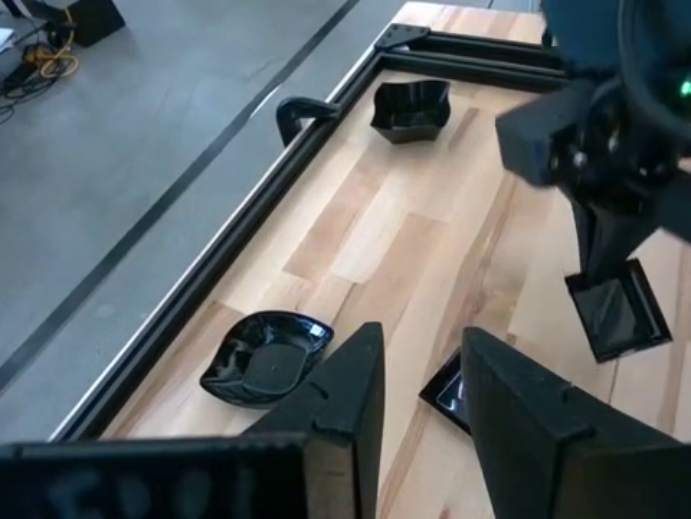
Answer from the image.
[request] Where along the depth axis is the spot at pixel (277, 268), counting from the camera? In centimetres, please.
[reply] 46.6 centimetres.
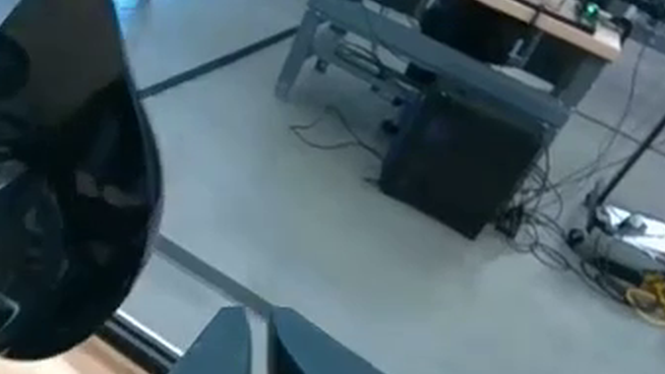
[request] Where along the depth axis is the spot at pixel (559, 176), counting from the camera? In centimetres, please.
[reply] 328.6 centimetres.
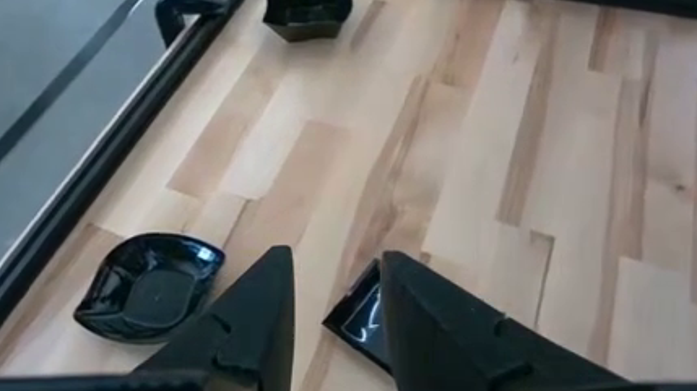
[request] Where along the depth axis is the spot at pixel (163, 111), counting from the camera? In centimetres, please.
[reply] 49.1 centimetres.
